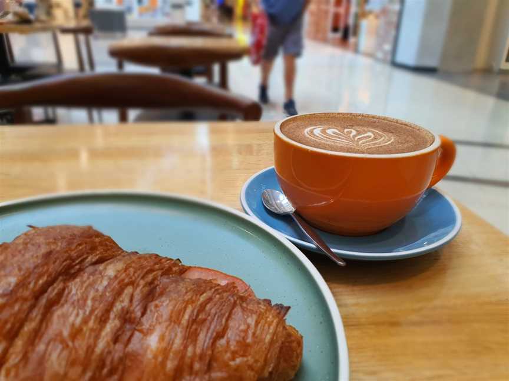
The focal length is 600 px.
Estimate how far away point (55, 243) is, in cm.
31.7
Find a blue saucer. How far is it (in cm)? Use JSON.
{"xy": [374, 246], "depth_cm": 41.4}
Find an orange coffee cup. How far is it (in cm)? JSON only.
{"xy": [357, 181], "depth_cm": 39.1}
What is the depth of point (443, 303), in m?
0.376
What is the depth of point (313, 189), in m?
0.407
